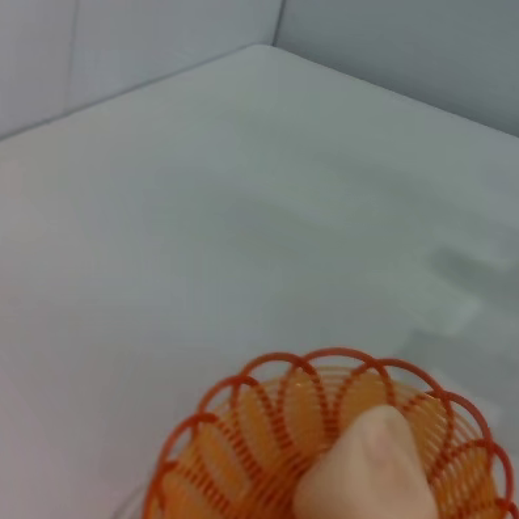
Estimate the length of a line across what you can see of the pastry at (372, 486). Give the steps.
Actual span ~ 5.2 cm
Opposite edges: (293, 513), (424, 470)
Span in pixels = sqrt((424 - 293)**2 + (513 - 470)**2) = 138 px
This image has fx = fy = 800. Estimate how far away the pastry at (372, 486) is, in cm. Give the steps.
Distance = focal length * actual span / span in pixels = 800 * 5.2 / 138 = 30.1 cm
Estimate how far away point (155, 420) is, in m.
0.372
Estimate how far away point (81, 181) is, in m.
0.541
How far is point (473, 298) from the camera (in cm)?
54.9
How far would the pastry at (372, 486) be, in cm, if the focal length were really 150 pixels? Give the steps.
Distance = focal length * actual span / span in pixels = 150 * 5.2 / 138 = 5.7 cm
